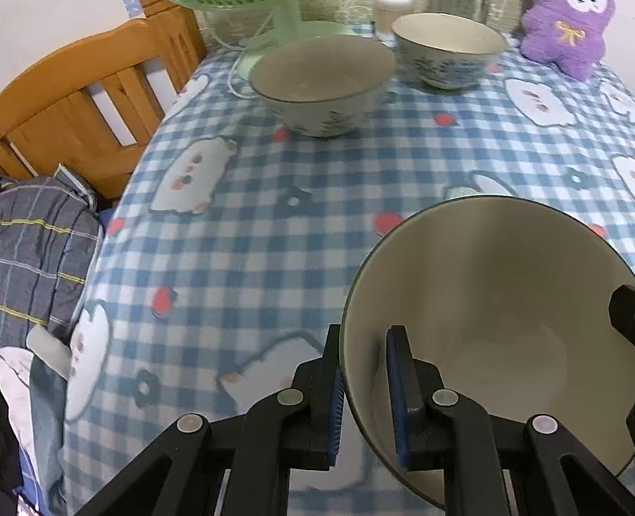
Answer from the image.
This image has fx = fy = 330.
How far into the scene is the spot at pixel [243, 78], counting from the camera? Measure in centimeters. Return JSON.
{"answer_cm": 37.2}
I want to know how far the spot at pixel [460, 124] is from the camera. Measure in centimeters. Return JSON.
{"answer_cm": 28.2}
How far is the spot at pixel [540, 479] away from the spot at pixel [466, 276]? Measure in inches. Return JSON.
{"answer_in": 4.1}
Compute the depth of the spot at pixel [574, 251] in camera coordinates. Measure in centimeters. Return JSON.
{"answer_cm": 11.0}
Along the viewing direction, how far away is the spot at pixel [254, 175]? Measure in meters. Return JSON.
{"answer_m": 0.280}
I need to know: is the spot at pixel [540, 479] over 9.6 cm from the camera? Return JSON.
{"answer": false}
